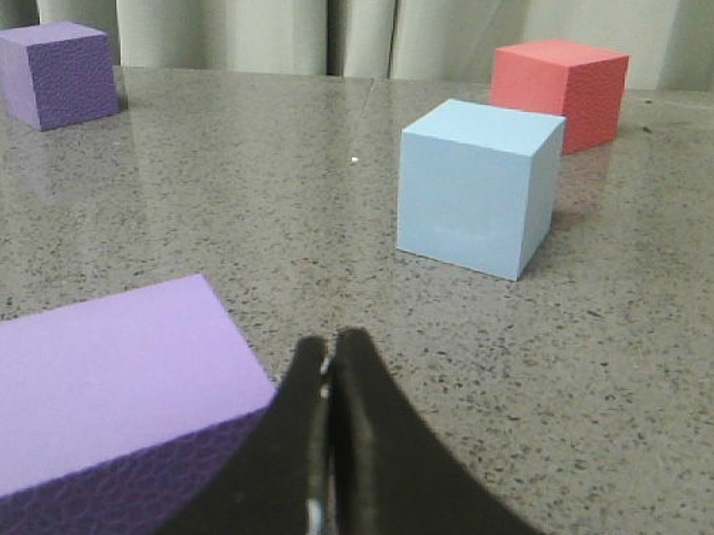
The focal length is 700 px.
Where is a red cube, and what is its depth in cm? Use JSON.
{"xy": [561, 87], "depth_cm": 43.9}
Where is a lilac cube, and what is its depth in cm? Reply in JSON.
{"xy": [111, 399], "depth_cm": 15.3}
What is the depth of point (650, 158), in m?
0.454
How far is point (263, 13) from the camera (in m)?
0.637
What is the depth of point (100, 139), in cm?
47.3
